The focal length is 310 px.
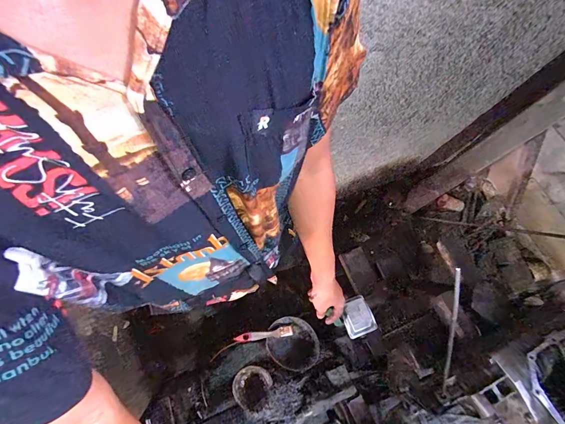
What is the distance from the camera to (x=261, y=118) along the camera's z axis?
0.787 feet

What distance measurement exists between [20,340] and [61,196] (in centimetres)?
10.9

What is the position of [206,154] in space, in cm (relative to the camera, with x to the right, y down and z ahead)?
(-6.0, -4.6, 24.9)

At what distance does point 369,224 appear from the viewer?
1.588m

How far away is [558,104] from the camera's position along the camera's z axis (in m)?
1.234

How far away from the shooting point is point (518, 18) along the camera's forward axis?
843 millimetres

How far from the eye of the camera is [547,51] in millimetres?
1109

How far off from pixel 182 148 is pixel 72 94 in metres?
0.076

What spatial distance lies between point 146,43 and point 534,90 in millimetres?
1641

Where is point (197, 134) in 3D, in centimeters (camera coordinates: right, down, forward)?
(-6.2, -5.7, 23.0)

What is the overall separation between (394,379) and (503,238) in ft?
4.085

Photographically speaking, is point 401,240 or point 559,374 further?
point 401,240

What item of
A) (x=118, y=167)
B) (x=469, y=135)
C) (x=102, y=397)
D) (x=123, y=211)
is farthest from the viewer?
(x=469, y=135)

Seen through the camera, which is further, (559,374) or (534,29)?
(534,29)

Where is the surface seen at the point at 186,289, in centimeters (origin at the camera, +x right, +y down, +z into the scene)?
(-13.5, 10.9, 43.9)

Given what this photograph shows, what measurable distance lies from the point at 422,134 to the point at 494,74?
310 mm

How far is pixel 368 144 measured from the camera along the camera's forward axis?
1.200m

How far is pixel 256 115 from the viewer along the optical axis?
236 millimetres

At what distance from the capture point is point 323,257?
21.51 inches

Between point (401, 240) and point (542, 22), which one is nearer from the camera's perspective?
point (542, 22)

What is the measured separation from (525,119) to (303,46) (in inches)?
60.10

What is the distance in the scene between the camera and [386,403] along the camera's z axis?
0.728 metres

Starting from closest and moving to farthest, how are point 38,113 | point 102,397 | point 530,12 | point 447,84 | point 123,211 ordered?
1. point 38,113
2. point 123,211
3. point 102,397
4. point 530,12
5. point 447,84
